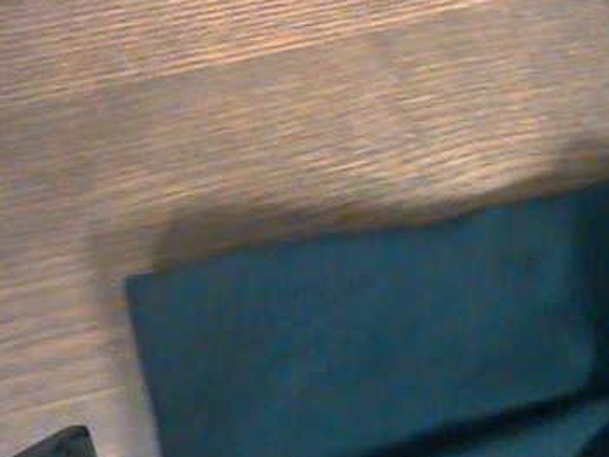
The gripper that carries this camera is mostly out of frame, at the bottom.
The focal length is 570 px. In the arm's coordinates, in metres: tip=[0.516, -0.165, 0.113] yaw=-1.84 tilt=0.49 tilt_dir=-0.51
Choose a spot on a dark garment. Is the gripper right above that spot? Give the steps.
Dark garment: pixel (419, 377)
Spot straight below the gripper: (337, 360)
Offset right in the picture ≈ 0.028 m
Offset up in the picture ≈ -0.007 m
Picture right, in the arm's axes = (cos(yaw), sin(yaw)) = (cos(-1.84), sin(-1.84)) = (-0.266, -0.964)
Picture up, in the arm's axes = (-sin(yaw), cos(yaw)) = (0.964, -0.266)
Move = offset right × picture right + offset up × picture up = 0.028 × (-0.266, -0.964) + (-0.007) × (0.964, -0.266) = (-0.014, -0.025) m
New position = tip + move = (0.516, -0.165) + (-0.014, -0.025) = (0.502, -0.190) m
Distance to move = √((-0.014)² + (-0.025)²) = 0.029 m
Lined up (within 0.02 m)? 0.029 ≥ 0.02, so no
